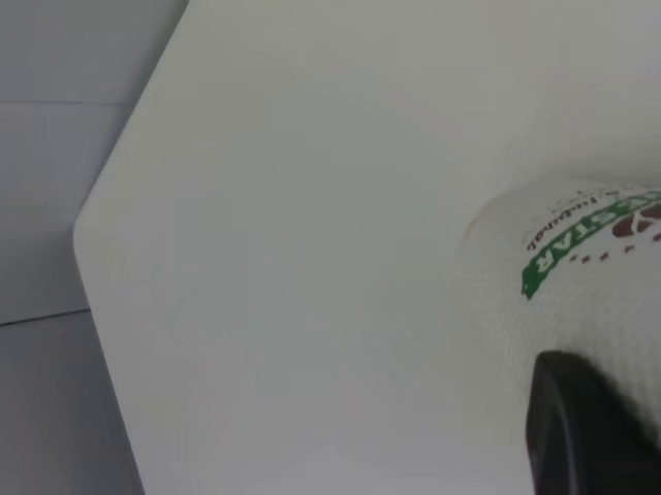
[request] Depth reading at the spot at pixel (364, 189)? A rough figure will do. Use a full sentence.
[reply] The estimated depth of the spot at pixel (364, 189) from the camera is 33cm.
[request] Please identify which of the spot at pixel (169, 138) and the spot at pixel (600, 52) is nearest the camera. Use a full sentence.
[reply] Between the spot at pixel (169, 138) and the spot at pixel (600, 52), the lens is nearest to the spot at pixel (600, 52).
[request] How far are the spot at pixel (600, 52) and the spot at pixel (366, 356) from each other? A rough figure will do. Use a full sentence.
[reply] The estimated distance from the spot at pixel (366, 356) to the spot at pixel (600, 52) is 19cm.
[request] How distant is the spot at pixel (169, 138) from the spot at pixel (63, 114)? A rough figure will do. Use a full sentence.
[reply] The vector from the spot at pixel (63, 114) to the spot at pixel (169, 138) has a length of 11cm.
